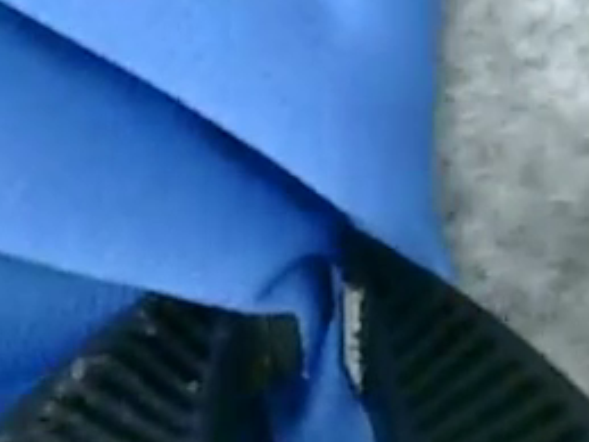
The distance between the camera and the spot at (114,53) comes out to 110mm.
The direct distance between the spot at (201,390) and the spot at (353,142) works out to 30mm.
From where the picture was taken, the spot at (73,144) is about 114mm away.
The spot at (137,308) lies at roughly 116mm from the camera.
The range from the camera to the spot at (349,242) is 121mm.
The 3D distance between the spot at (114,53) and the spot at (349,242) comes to 34mm.
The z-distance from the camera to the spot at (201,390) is 105mm.
